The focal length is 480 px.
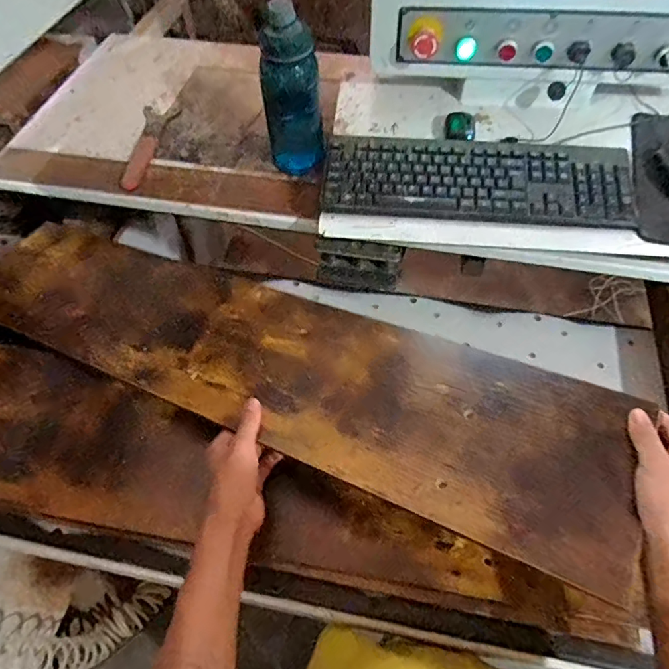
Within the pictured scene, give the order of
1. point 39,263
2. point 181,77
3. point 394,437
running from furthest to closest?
point 181,77 → point 39,263 → point 394,437

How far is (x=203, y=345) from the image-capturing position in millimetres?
652

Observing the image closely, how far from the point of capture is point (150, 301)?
2.367ft

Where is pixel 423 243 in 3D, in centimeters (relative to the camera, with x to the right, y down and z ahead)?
(12.6, -12.8, 68.4)

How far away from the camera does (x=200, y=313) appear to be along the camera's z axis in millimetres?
691

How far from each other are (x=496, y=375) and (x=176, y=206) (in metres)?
0.531

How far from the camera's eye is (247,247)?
1697 millimetres

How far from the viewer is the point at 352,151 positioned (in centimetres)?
70.7

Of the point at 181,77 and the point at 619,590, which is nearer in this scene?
the point at 619,590

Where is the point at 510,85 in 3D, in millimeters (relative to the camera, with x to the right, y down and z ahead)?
(262, -369, 718)

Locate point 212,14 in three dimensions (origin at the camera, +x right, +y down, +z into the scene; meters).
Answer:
(-0.318, -0.831, 1.256)

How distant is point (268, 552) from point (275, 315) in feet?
0.978

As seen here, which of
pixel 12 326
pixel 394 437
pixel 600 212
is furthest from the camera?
pixel 12 326

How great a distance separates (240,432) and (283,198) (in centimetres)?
39.1

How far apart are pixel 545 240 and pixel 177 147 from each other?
61.9cm

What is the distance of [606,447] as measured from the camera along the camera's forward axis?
0.488 metres

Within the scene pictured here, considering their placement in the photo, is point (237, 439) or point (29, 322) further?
point (29, 322)

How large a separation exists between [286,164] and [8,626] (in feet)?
3.638

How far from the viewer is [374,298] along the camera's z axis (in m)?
0.794

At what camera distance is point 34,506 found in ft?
1.954

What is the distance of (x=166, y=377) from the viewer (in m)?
0.623

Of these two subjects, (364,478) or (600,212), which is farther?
(600,212)

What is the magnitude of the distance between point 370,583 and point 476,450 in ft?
0.649
